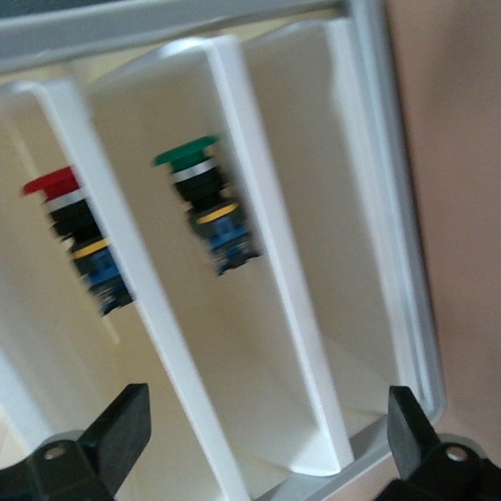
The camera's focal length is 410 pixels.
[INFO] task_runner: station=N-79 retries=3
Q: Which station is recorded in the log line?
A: The recorded station is N-79.
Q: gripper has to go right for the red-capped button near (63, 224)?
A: Nope.
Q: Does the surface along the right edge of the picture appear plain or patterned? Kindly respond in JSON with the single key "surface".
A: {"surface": "plain"}
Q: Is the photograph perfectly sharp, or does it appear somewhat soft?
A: The photograph appears somewhat soft, with limited fine detail.
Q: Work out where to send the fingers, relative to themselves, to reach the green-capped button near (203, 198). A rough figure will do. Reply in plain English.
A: 4 cm left, 9 cm up and 8 cm forward from the fingertips.
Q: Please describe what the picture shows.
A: The picture shows a pale container divided into compartments, two of which hold push-button components, one with a red cap and one with a green cap, with the dark jaws of a gripper at the bottom.
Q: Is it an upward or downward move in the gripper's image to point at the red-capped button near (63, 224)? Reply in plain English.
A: Up, in the camera frame.
